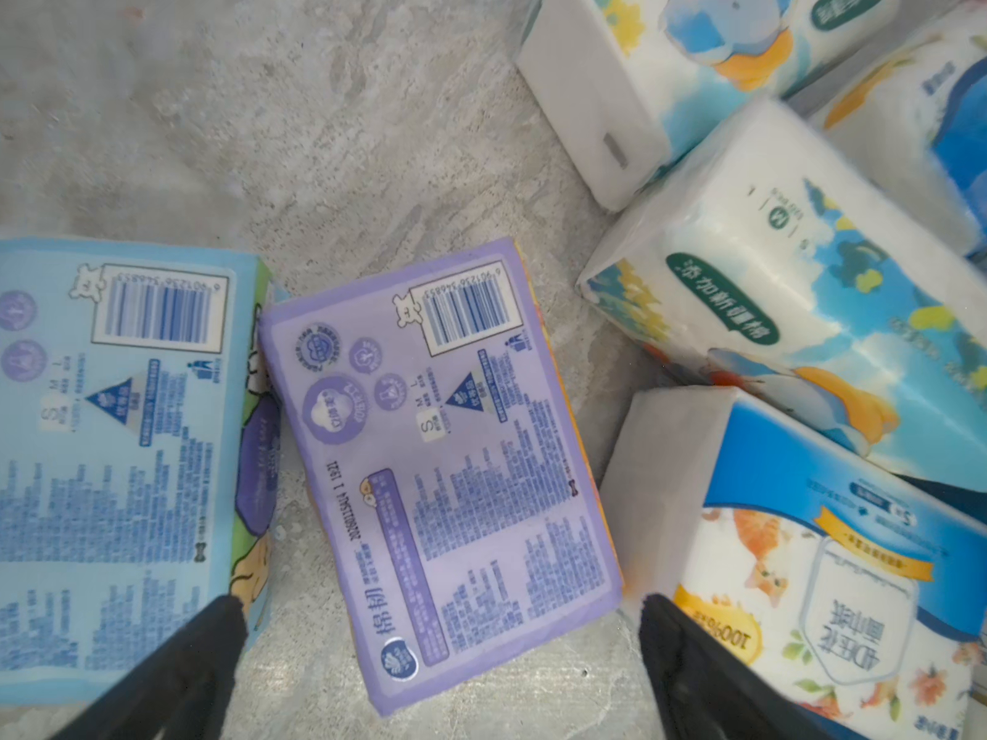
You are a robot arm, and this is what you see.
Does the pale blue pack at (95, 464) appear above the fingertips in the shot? Yes.
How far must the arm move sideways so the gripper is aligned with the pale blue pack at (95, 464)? 10.5 cm to the left.
